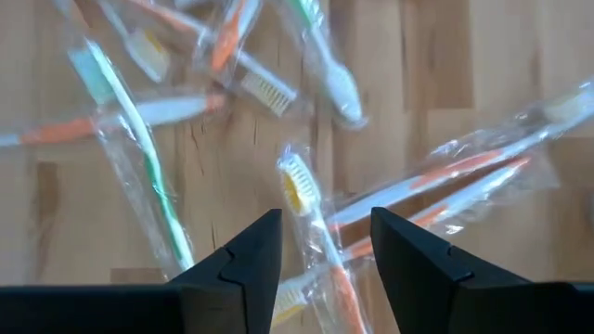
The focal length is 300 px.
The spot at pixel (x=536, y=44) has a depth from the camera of 0.186m.
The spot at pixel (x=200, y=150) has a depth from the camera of 0.178m.
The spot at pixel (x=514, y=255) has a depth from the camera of 0.180m.
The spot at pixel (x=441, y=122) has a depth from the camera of 0.183m.
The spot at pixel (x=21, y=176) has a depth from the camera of 0.174m.
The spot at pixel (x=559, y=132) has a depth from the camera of 0.180m.
